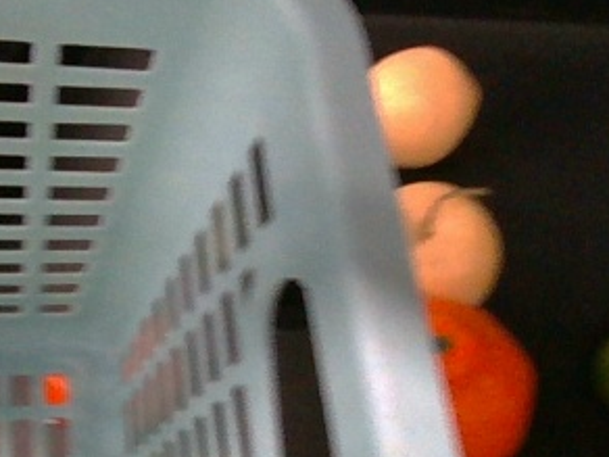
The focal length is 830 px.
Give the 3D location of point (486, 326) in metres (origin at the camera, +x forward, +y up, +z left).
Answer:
(0.420, -0.050, -0.091)

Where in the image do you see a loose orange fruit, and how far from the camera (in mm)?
[478, 387], 396 mm

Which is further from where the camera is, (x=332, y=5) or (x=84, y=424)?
(x=84, y=424)

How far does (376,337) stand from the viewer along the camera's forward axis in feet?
0.549

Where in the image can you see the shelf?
[582, 136]

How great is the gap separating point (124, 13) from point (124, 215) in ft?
0.275

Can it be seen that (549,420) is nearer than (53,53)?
No

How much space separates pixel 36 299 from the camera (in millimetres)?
309

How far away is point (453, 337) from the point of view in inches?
15.87

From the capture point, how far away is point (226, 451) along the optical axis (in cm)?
23.3

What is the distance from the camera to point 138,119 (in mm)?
235

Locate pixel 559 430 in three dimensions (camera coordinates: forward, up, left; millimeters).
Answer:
(455, -111, -139)

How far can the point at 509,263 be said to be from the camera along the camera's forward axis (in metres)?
0.527

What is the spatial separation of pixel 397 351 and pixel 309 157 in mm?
50

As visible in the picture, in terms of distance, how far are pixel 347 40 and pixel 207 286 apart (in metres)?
0.087

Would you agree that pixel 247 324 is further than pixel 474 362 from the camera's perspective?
No

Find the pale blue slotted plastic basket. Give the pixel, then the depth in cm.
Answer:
(384, 324), 16.9 cm

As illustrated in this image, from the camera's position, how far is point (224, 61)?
0.714 feet

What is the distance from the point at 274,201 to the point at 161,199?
0.067 m

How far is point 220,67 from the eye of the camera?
21.9 centimetres
